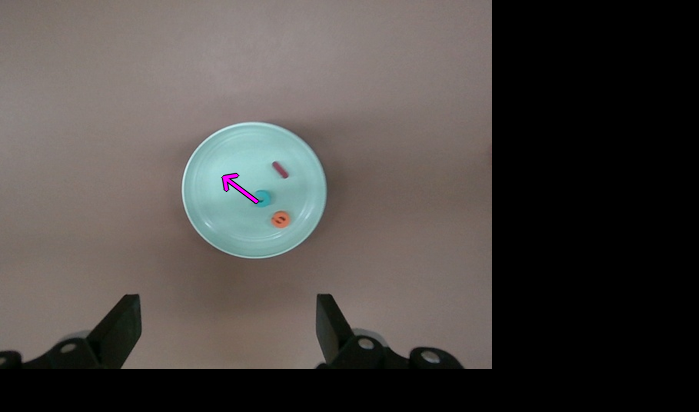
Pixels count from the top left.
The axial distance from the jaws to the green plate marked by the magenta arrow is 26.5 cm.
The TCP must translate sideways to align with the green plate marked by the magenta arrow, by 2.5 cm left.
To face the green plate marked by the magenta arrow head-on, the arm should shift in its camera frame up.
